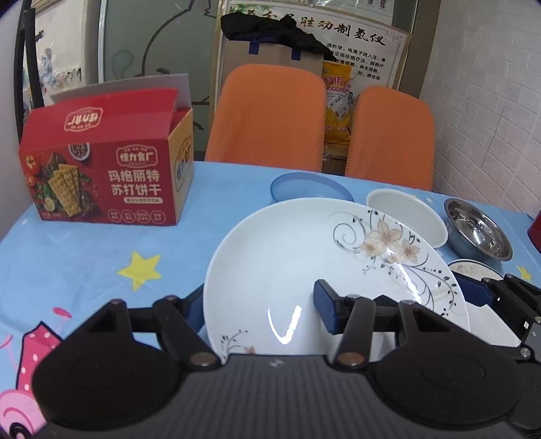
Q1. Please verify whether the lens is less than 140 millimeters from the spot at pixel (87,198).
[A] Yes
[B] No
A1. B

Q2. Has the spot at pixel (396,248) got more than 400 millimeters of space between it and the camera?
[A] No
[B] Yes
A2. A

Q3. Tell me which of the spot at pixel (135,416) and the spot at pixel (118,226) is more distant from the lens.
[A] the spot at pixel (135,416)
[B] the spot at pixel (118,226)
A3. B

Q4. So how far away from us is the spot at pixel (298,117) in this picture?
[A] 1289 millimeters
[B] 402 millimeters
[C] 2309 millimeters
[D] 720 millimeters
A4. D

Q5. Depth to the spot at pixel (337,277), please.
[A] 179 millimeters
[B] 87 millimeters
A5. A

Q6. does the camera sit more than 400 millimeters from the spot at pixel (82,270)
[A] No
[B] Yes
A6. A

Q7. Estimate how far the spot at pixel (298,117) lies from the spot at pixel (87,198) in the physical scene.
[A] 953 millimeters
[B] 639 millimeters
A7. B

